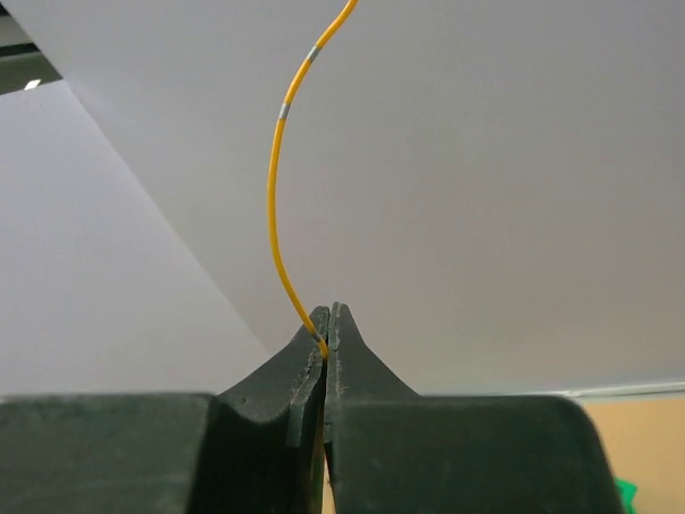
### Between the spot at pixel <77, 46> and the spot at pixel <143, 422>, how far is it? (Unit: centimeters)
about 99.9 cm

### Between the spot at pixel <666, 131> and the spot at pixel <85, 315>, which is nearer the lens?
the spot at pixel <666, 131>

### Give me the range from the camera to the spot at pixel <77, 46>. (Unit: centimeters)
about 81.8 cm

### The spot at pixel <382, 291> or the spot at pixel <143, 422>: which one is farther away from the camera?
the spot at pixel <382, 291>

### How far away from the viewer does the spot at pixel <587, 450> sit? (Unit: centimeters)
about 3.1 cm

### How far off is the spot at pixel <233, 205> from whoever took this picture? (Unit: centimeters)
about 86.3 cm

### how far away is the spot at pixel <233, 205> from the spot at pixel <666, 131>
(Unit: centimeters)
about 68.5 cm

